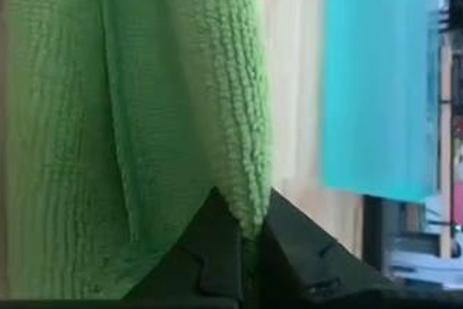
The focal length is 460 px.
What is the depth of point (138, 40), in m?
0.123
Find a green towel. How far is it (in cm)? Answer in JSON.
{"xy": [139, 114], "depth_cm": 12.3}
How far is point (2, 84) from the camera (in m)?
0.110
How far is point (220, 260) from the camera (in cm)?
7.0
